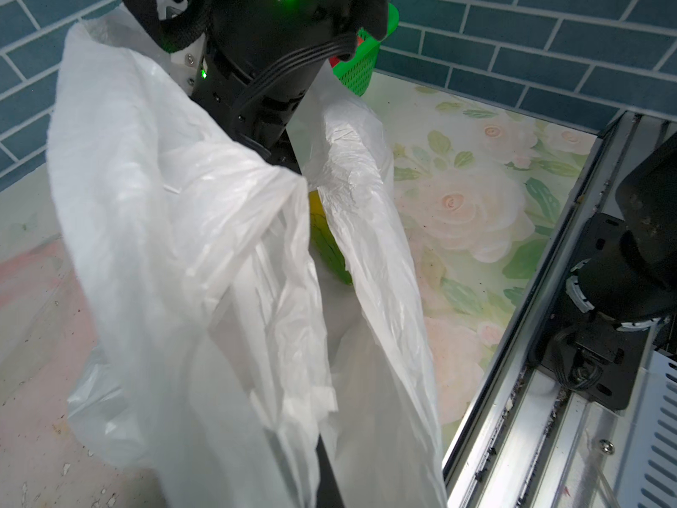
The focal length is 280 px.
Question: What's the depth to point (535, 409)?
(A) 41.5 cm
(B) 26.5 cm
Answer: B

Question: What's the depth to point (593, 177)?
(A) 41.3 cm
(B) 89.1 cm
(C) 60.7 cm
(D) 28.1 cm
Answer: A

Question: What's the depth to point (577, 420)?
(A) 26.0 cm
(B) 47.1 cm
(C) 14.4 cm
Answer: A

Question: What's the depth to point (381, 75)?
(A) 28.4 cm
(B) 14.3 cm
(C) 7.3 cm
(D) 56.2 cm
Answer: D

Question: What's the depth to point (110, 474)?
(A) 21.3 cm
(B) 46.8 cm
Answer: A

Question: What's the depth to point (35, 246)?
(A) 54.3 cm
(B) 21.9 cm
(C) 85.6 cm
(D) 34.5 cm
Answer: D

